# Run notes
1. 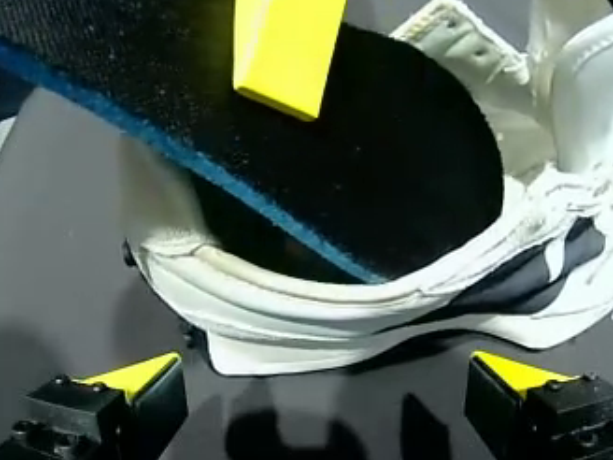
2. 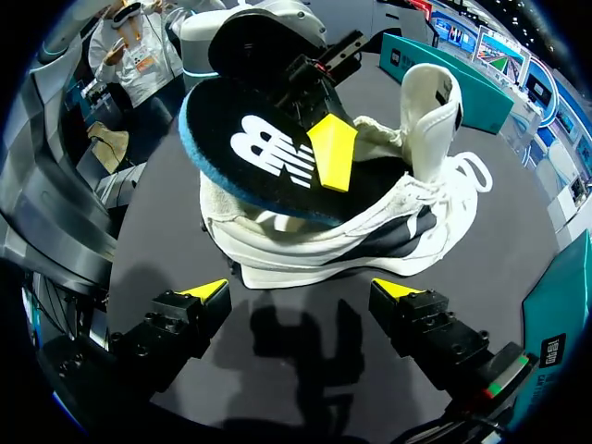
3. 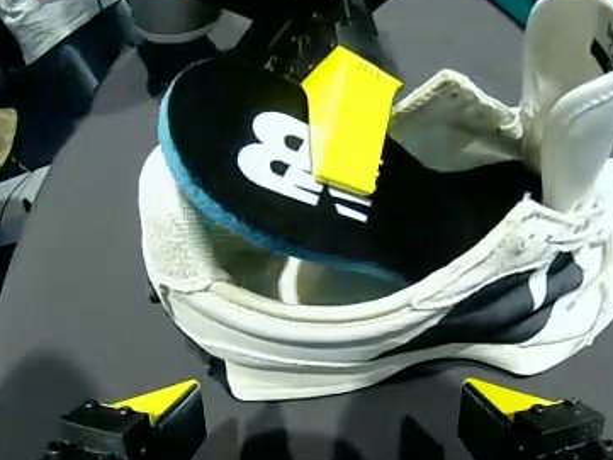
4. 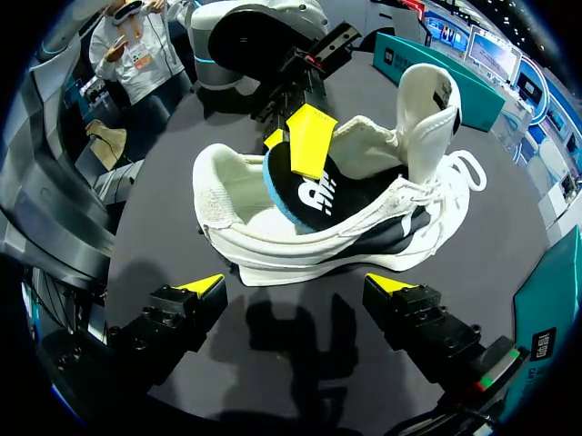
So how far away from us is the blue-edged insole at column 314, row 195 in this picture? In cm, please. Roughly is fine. 11
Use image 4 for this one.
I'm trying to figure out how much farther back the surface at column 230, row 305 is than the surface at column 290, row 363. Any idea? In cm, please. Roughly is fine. 3
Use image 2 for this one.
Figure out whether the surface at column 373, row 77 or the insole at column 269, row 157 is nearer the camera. insole at column 269, row 157
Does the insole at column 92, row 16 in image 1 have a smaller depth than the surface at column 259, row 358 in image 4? yes
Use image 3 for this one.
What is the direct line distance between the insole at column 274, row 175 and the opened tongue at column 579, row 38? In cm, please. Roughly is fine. 11
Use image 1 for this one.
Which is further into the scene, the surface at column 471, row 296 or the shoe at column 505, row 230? surface at column 471, row 296
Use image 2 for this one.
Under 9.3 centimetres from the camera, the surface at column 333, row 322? no
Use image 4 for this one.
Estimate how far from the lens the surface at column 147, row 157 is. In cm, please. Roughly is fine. 29
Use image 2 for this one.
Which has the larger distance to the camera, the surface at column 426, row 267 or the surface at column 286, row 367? surface at column 426, row 267
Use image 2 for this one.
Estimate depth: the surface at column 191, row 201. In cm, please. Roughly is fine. 23
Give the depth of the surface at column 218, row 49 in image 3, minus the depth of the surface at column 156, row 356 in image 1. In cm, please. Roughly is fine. 21
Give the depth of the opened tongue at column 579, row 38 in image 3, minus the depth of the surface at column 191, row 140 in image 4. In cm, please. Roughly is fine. -22
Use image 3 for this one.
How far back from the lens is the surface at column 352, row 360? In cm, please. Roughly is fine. 13
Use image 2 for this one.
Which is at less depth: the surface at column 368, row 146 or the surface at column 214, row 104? surface at column 214, row 104
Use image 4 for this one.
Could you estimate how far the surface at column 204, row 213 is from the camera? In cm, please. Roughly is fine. 10
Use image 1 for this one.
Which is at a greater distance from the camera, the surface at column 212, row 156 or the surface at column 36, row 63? surface at column 212, row 156
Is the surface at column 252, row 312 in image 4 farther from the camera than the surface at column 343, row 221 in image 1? yes
